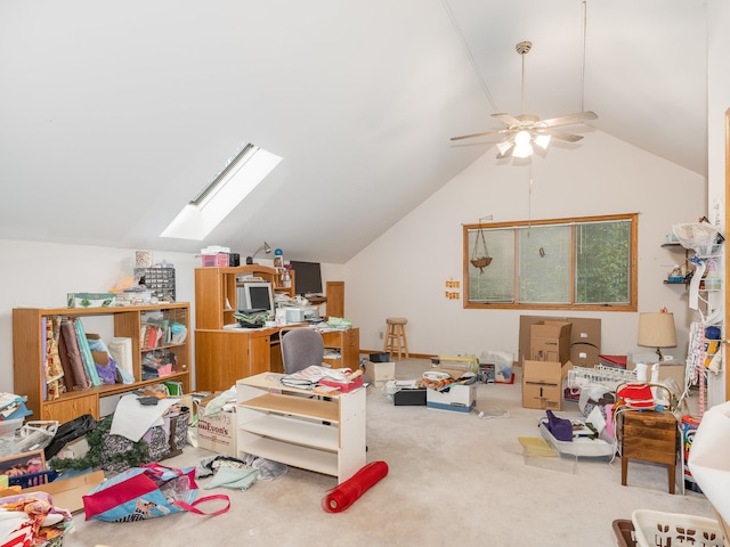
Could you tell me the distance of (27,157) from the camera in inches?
101

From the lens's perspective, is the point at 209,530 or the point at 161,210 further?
the point at 161,210

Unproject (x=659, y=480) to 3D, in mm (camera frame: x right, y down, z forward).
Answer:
(1925, 1352, 2746)

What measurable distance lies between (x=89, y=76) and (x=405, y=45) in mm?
2126

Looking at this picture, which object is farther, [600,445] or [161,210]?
[161,210]

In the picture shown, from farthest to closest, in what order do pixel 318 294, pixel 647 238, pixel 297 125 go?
pixel 318 294 → pixel 647 238 → pixel 297 125

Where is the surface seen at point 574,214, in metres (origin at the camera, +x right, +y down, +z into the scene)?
(2.92, -0.82, 5.86)

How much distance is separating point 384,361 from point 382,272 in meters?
2.13

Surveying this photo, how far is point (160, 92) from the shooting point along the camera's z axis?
8.50 ft

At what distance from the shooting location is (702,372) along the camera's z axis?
8.94 ft

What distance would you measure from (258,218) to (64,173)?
2.02 m

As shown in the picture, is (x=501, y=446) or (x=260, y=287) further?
(x=260, y=287)

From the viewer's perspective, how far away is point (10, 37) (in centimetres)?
195

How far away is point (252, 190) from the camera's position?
4133 mm

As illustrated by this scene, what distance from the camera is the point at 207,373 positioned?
4.37 m

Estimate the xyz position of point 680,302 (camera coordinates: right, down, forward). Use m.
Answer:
(3.98, 0.37, 5.30)

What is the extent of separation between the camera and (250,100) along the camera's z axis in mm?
3035

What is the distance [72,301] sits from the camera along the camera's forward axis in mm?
3145

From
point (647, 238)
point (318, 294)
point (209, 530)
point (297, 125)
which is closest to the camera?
point (209, 530)

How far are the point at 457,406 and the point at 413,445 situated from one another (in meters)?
1.00

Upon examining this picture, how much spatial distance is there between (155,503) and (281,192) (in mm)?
2985

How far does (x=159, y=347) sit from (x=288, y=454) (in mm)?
1738

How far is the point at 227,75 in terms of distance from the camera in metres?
2.72
